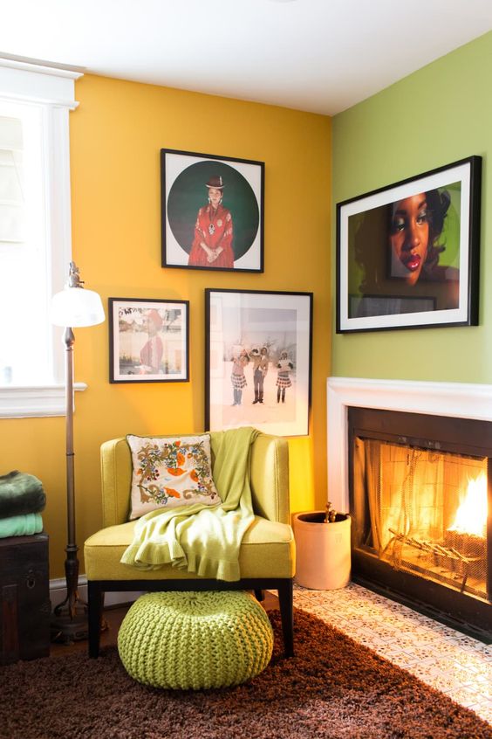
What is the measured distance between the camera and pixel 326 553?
11.1 feet

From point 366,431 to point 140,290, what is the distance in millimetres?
1364

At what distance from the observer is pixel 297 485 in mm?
3762

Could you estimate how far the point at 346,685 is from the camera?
2391 millimetres

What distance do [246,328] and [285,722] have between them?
193 centimetres

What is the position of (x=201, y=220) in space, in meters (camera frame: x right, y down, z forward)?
(-0.23, -0.75, 3.44)

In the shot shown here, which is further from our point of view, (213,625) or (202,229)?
(202,229)

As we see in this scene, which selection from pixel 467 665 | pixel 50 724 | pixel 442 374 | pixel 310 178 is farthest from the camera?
pixel 310 178

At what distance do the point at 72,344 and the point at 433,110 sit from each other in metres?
1.92

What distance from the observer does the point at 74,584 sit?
292 centimetres

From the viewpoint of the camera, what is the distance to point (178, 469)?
3.09 metres

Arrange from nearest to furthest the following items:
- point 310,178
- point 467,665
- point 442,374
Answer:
point 467,665 → point 442,374 → point 310,178

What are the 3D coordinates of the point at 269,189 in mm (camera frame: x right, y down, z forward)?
(128, -963, 3641)

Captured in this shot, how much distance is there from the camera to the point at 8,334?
3170mm

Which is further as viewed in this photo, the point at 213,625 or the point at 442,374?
the point at 442,374

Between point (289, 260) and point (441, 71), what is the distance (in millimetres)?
1187

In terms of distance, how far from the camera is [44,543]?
268 cm

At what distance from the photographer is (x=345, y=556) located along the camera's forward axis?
3453mm

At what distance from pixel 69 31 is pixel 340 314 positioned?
1878 mm

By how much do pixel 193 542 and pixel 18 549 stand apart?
67cm

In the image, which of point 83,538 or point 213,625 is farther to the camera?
point 83,538

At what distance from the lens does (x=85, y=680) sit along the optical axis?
2.46 metres

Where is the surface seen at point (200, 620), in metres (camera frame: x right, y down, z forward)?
(-0.16, 0.87, 2.35)
